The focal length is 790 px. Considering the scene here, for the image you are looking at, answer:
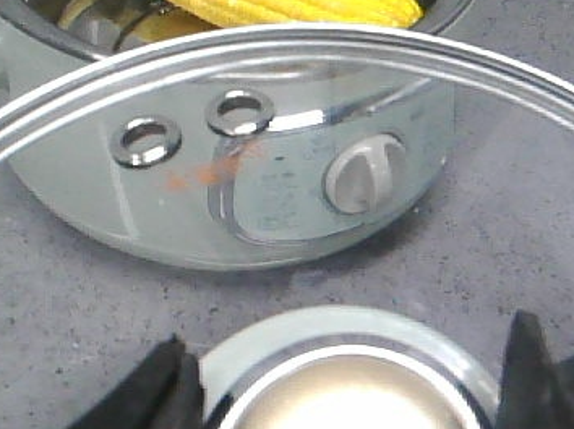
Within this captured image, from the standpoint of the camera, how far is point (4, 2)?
1.065 feet

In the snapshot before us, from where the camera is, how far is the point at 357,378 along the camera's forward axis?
0.11 m

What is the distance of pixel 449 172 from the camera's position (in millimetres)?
454

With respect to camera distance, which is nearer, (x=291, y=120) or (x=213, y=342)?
(x=291, y=120)

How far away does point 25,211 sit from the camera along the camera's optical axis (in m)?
0.43

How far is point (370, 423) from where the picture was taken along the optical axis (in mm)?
107

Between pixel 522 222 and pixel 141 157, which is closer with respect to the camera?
pixel 141 157

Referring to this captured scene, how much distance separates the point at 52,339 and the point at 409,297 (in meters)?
0.17

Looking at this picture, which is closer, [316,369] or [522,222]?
[316,369]

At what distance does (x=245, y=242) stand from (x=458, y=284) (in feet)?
0.39

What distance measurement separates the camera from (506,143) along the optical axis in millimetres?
470

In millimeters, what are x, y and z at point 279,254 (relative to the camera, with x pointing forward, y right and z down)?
(369, -3, 19)

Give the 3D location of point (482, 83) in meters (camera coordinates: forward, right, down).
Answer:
(0.199, 0.050, -0.033)

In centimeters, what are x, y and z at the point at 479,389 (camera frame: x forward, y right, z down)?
(11.6, 2.9, 2.6)

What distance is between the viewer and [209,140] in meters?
0.32

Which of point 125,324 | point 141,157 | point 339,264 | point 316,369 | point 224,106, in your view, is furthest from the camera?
point 339,264

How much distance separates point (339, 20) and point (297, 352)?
0.30 metres

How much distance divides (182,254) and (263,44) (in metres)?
0.18

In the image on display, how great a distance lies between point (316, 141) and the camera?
0.31m

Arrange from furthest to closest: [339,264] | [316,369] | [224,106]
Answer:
[339,264]
[224,106]
[316,369]

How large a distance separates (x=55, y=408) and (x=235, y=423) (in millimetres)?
272

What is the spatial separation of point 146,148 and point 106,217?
56 mm

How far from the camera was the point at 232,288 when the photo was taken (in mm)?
399
